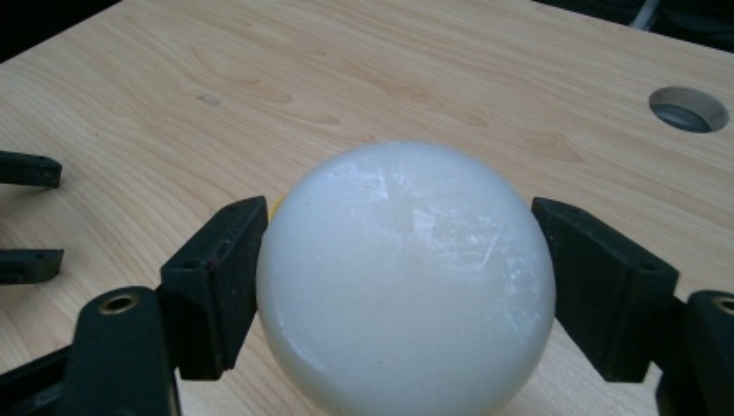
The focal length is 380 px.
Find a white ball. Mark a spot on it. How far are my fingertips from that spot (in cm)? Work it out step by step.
Where the fingertips would meet: at (396, 229), depth ≈ 11.2 cm
White ball: at (405, 288), depth ≈ 7.4 cm
Ahead = object depth - fingertip depth = 7.4 - 11.2 = -3.8 cm
Right of the fingertips ≈ -0.1 cm
Down from the fingertips ≈ 0.9 cm
Total distance = sqrt(ahead^2 + right^2 + down^2) = sqrt((-3.8)^2 + (-0.1)^2 + 0.9^2) = 3.9 cm
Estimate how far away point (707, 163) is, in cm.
24.4
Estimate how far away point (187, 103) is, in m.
0.318
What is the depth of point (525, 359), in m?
0.072
